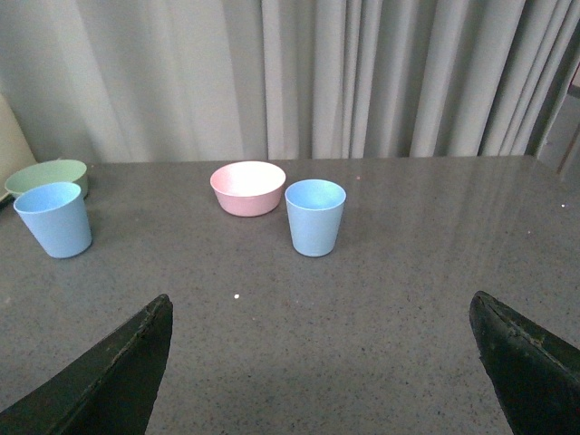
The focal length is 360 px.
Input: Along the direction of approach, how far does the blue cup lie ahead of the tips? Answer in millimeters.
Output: 301 mm
